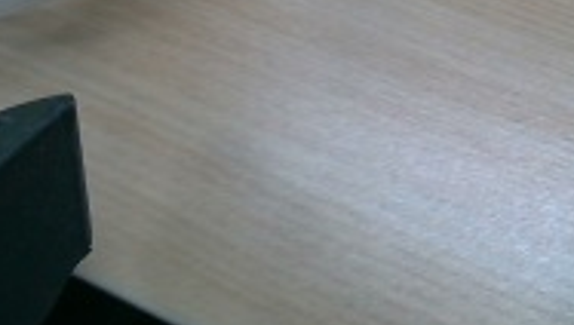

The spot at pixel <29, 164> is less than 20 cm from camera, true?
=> yep
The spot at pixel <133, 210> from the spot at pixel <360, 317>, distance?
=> ~4.2 cm
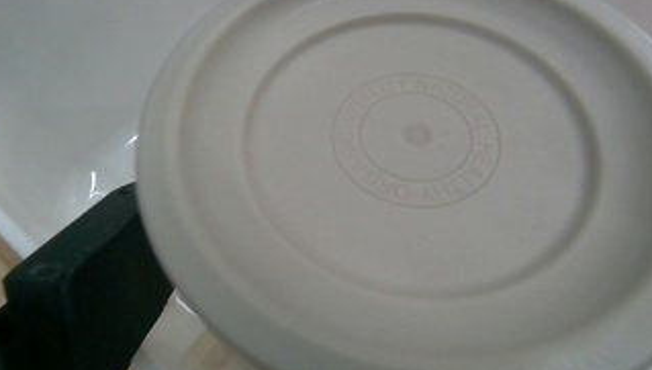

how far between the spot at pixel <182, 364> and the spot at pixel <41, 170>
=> ~7.8 cm
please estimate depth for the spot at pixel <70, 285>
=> ~6.3 cm
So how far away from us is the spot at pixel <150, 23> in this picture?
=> ~15.8 cm
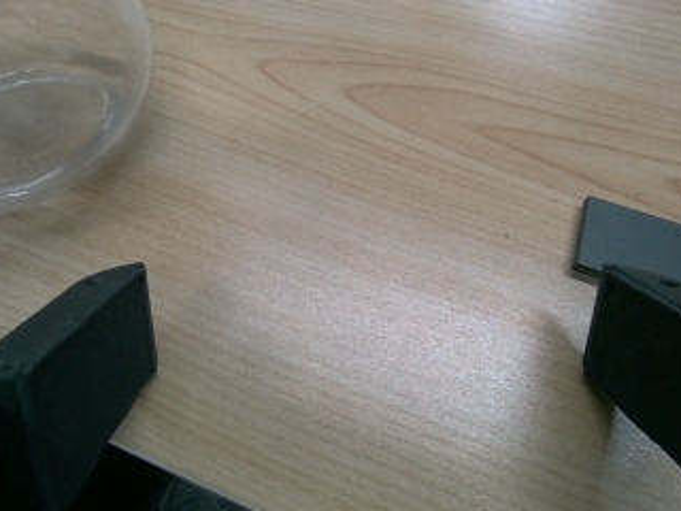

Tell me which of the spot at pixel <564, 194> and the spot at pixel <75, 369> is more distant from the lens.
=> the spot at pixel <564, 194>
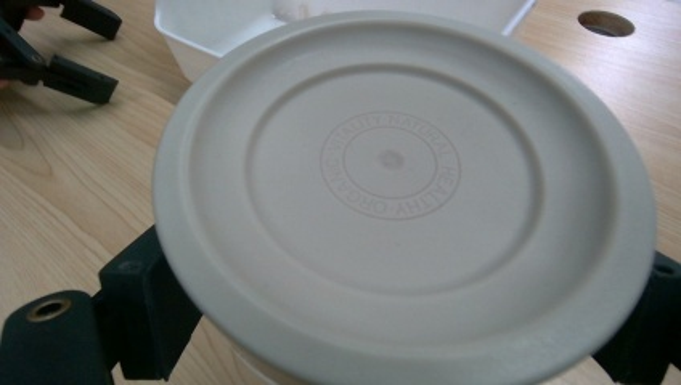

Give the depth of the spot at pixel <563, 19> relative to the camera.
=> ~33.9 cm
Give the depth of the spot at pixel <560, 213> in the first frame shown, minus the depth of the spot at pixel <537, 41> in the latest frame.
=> -20.9 cm
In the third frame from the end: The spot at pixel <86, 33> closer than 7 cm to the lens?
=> nope
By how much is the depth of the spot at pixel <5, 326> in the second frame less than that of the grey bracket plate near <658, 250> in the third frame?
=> 4.5 cm
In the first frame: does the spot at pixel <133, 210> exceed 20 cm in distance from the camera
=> nope
